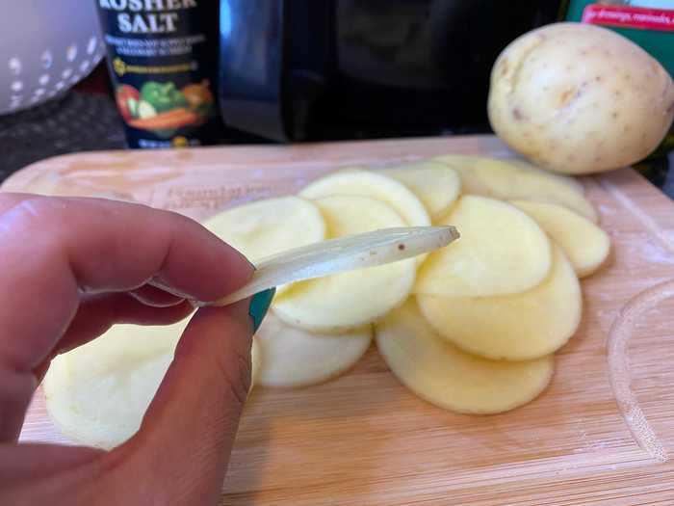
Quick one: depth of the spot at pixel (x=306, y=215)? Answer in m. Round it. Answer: The spot at pixel (x=306, y=215) sits about 0.38 meters away.
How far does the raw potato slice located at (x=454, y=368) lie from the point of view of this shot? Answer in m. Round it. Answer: It's 0.33 meters away.
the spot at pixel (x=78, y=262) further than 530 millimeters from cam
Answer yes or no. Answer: No.
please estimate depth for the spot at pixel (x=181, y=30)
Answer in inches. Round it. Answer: About 17 inches from the camera.
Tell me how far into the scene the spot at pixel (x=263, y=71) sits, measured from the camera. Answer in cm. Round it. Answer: That's 43 centimeters.
